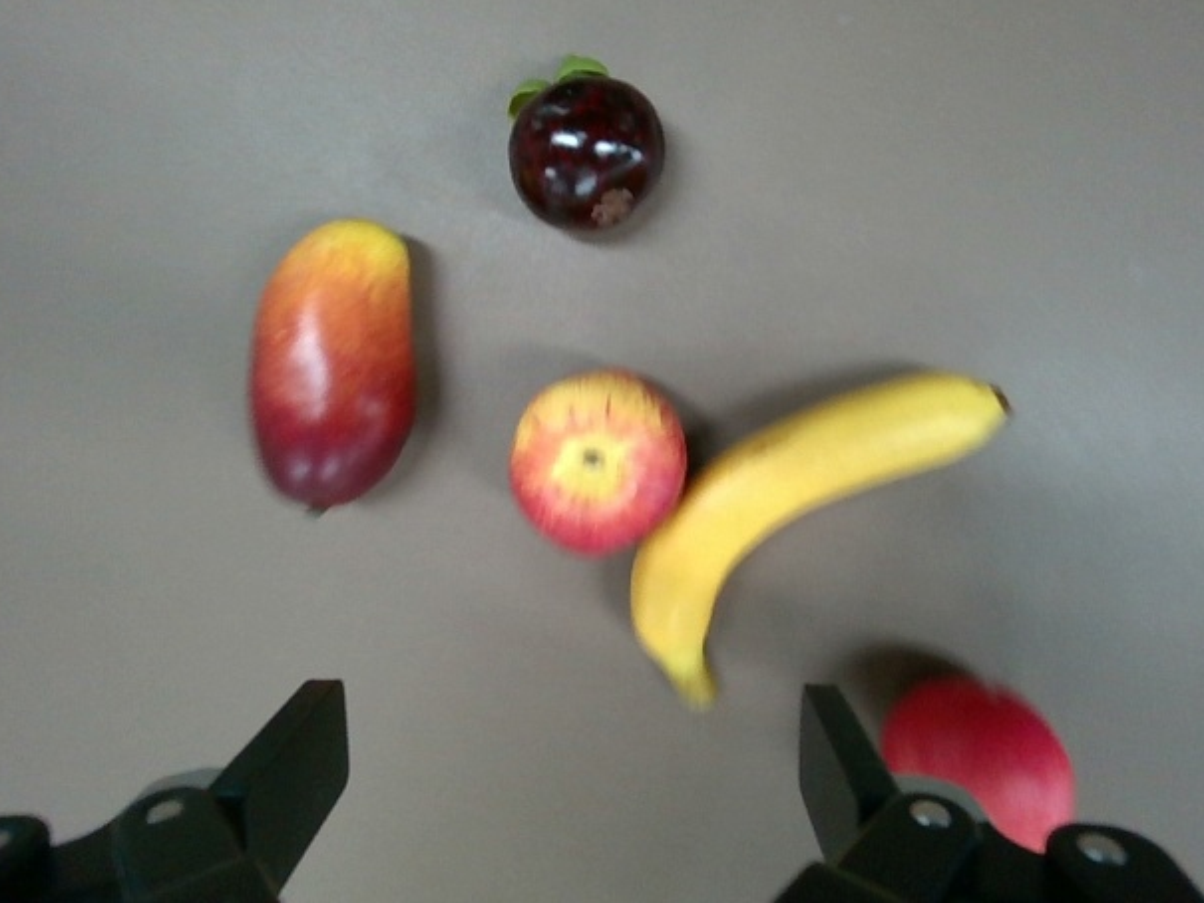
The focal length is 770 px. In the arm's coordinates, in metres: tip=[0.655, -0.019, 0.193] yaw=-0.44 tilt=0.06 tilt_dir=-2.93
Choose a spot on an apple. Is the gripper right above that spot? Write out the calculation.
Apple: pixel (600, 440)
Where the gripper would land: (612, 548)
Error right in the picture ≈ -0.004 m
Error up in the picture ≈ 0.043 m
Picture right, in the arm's axes = (cos(yaw), sin(yaw)) = (cos(-0.44), sin(-0.44)) = (0.905, -0.426)
Picture up, in the arm's axes = (-sin(yaw), cos(yaw)) = (0.426, 0.905)
Move = error right * picture right + error up * picture up = -0.004 * (0.905, -0.426) + 0.043 * (0.426, 0.905) = (0.015, 0.041) m
Goal = tip + move = (0.655, -0.019) + (0.015, 0.041) = (0.670, 0.022) m
Distance to move = sqrt(0.015^2 + 0.041^2) = 0.044 m
Lined up (within 0.02 m)? 0.044 >= 0.02, so no
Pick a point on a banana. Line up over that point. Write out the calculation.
Banana: pixel (900, 426)
Where the gripper would land: (612, 548)
Error right in the picture ≈ 0.114 m
Error up in the picture ≈ 0.044 m
Picture right, in the arm's axes = (cos(yaw), sin(yaw)) = (cos(-0.44), sin(-0.44)) = (0.905, -0.426)
Picture up, in the arm's axes = (-sin(yaw), cos(yaw)) = (0.426, 0.905)
Move = error right * picture right + error up * picture up = 0.114 * (0.905, -0.426) + 0.044 * (0.426, 0.905) = (0.122, -0.009) m
Goal = tip + move = (0.655, -0.019) + (0.122, -0.009) = (0.777, -0.028) m
Distance to move = sqrt(0.122^2 + (-0.009)^2) = 0.122 m
Lined up before the move (within 0.02 m)? 0.122 >= 0.02, so no
